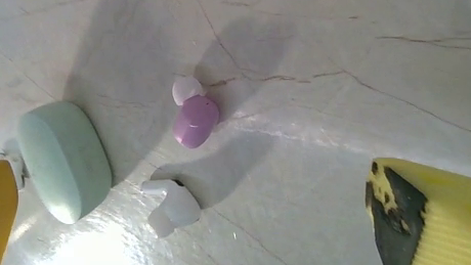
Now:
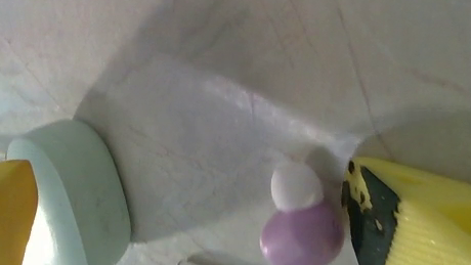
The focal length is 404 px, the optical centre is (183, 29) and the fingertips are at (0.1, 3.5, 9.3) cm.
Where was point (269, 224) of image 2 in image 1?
[177, 119]
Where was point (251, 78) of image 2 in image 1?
[155, 33]
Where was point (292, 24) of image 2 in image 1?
out of view
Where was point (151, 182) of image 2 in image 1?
[117, 130]
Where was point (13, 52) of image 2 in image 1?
[15, 67]
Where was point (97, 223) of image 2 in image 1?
[83, 164]
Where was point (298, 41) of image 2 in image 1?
[172, 2]
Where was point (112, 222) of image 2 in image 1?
[93, 163]
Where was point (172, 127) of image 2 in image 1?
[121, 83]
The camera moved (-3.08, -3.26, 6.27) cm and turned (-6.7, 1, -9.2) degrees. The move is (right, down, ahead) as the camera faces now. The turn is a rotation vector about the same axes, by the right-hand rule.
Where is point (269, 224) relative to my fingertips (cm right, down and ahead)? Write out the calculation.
Same point in image 1: (177, 119)
Lens distortion: small
Corrected for the turn = (177, 119) rotated by (6.7, -1, 9.2) degrees = (160, 68)
Shift in y = 68 - 224 = -156 px
Pixels from centre = 68 - 29 = 39 px
Depth = (focal length * move down - pixels from centre * move ahead) / shift = (404 * (-3.26) - 39 * 6.27) / (-156) = (-1317.04 - 244.53) / (-156) = -1561.57 / (-156) = 10.0 cm
Right of the camera = (x - centre x) * depth / focal length = (269 - 183) * 10.0 / 404 = 2.1 cm
Down from the camera = (y - centre y) * depth / focal length = (224 - 29) * 10.0 / 404 = 4.8 cm
From the fingertips = (right, down, depth) - fingertips = (2.1, 4.8, 10.0) - (0.1, 3.5, 9.3) = (2.0, 1.3, 0.7) cm
Would closing now pinch that exact spot? maybe
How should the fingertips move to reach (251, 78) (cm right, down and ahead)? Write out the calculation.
Same point in image 1: (155, 33)
Lens distortion: small
Corrected for the turn = (155, 33) rotated by (6.7, -1, 9.2) degrees = (151, -19)
Shift in x = 151 - 251 = -100 px
Pixels from centre = 151 - 183 = -32 px
Depth = (focal length * move right - pixels from centre * move ahead) / shift = (404 * (-3.08) - (-32) * 6.27) / (-100) = (-1244.32 - (-200.64)) / (-100) = -1043.68 / (-100) = 10.4 cm
Right of the camera = (x - centre x) * depth / focal length = (251 - 183) * 10.4 / 404 = 1.8 cm
Down from the camera = (y - centre y) * depth / focal length = (78 - 29) * 10.4 / 404 = 1.3 cm
From the fingertips = (right, down, depth) - fingertips = (1.8, 1.3, 10.4) - (0.1, 3.5, 9.3) = (1.7, -2.2, 1.1) cm
Would closing now pinch that exact spot? no
